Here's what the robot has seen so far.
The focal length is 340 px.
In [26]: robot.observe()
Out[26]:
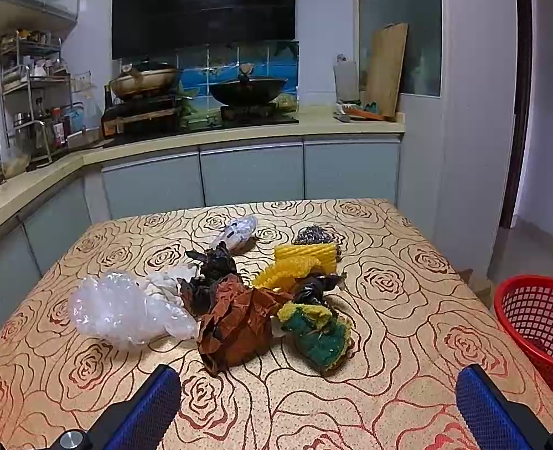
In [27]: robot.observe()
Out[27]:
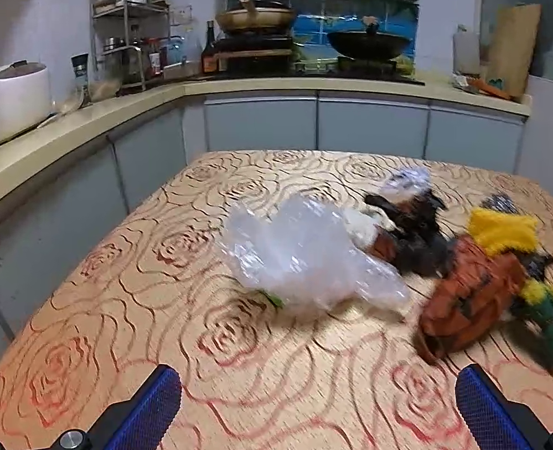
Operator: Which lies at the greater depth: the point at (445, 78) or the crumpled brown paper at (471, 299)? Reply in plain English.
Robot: The point at (445, 78) is the more distant one.
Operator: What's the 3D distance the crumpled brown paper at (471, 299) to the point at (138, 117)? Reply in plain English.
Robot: It comes to 82.7 centimeters.
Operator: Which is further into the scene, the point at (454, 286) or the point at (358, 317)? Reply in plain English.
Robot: Farther: the point at (358, 317)
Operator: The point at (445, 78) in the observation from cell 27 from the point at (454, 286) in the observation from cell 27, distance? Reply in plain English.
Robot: That's roughly 160.1 centimeters.
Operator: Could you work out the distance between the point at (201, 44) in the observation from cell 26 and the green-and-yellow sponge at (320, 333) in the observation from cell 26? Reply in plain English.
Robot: Roughly 151.4 centimeters.
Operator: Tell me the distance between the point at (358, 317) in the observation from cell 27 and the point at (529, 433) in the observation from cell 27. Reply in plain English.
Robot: Estimated: 19.3 centimeters.
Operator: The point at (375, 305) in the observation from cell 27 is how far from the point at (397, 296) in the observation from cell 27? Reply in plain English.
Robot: 1.9 centimeters or so.
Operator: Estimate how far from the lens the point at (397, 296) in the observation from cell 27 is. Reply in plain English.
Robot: Around 23.2 centimeters.
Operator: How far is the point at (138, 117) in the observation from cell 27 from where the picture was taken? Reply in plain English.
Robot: Around 78.3 centimeters.
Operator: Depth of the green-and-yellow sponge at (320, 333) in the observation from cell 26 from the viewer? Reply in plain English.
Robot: Around 28.9 centimeters.
